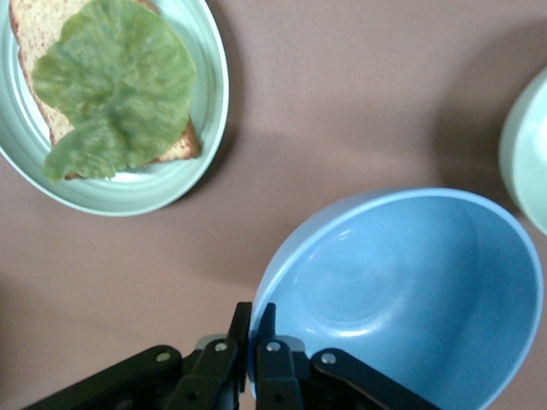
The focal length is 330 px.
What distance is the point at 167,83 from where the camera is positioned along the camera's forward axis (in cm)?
22.2

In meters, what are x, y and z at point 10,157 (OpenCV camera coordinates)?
(-0.208, -0.040, 0.258)

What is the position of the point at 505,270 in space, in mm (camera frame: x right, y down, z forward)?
(97, 26, 139)

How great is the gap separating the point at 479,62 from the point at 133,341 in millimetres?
388

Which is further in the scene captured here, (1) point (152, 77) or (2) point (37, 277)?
(2) point (37, 277)

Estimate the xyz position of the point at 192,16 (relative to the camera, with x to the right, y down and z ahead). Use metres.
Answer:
(-0.057, -0.131, 0.223)

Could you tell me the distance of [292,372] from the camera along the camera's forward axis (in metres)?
0.098

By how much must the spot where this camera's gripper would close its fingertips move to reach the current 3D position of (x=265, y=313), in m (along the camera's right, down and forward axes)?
(0.005, -0.015, -0.016)

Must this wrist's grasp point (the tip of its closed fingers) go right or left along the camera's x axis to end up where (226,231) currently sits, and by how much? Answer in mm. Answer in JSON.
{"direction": "left", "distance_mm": 33}

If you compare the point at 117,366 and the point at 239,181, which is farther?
the point at 239,181

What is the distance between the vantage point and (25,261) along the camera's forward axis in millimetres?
324

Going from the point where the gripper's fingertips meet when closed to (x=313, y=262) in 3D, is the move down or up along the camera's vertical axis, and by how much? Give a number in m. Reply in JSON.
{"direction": "up", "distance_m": 0.035}

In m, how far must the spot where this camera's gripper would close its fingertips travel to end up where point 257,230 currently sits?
0.125

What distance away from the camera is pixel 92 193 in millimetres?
273

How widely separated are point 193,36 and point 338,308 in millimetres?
203

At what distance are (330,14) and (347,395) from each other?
0.746 ft

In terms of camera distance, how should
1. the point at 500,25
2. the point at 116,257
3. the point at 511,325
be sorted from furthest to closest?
the point at 116,257
the point at 500,25
the point at 511,325

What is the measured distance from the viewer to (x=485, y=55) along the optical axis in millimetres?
220

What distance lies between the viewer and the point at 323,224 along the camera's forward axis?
0.387ft

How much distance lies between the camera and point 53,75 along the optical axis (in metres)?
0.227

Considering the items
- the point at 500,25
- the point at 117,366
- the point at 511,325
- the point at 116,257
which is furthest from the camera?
the point at 116,257

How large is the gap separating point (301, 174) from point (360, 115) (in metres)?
0.062

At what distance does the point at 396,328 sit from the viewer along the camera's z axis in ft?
0.570

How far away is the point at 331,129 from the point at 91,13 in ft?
0.584

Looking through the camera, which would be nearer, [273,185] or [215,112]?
[215,112]

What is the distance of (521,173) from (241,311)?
20.2 cm

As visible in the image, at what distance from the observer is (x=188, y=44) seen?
0.233 meters
